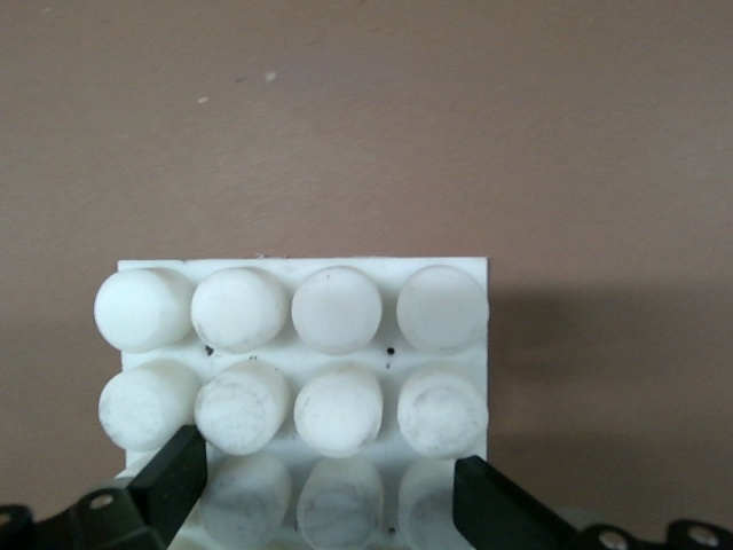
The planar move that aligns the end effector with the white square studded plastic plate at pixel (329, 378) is 1 millimeter left and 36 millimeters up.
